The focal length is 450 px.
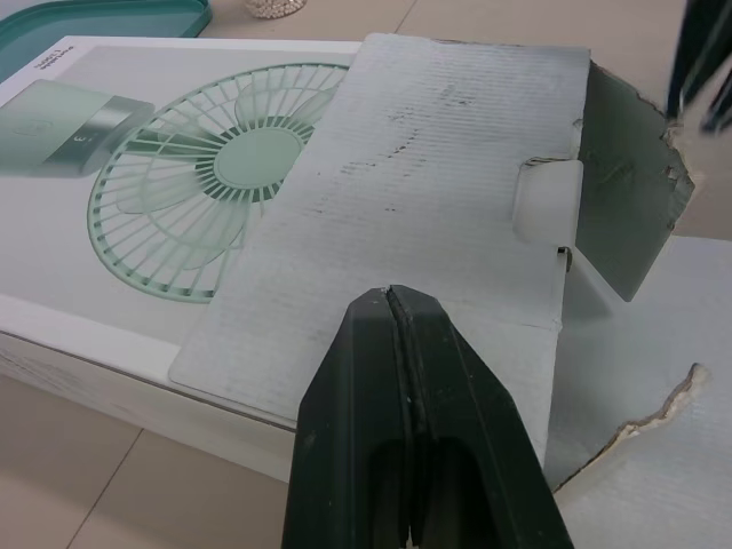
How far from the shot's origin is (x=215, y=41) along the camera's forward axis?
19.7cm

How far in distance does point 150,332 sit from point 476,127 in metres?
0.110

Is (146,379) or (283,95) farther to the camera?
(283,95)

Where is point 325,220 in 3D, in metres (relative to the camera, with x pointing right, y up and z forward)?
(-0.011, 0.015, 0.125)

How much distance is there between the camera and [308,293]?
111mm

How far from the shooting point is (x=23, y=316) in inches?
4.93

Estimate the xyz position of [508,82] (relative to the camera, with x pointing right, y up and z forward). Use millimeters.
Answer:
(47, 64, 150)

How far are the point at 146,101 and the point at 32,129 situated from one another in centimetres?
4.7

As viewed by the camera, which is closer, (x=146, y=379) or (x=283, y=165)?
(x=146, y=379)

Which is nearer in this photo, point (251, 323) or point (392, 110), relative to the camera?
point (251, 323)

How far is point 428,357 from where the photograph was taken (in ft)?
0.228

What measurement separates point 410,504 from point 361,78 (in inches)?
5.62

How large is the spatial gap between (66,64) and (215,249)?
0.498 ft

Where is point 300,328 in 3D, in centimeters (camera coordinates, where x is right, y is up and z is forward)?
(-1.5, -1.3, 10.5)

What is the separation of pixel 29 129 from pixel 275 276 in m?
0.140

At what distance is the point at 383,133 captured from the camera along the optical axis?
0.471ft

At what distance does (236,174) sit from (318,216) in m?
0.040

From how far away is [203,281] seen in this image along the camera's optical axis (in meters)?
0.122

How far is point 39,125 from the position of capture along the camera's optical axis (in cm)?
17.9

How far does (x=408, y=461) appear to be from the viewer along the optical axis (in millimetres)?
60

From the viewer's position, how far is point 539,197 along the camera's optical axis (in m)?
0.120
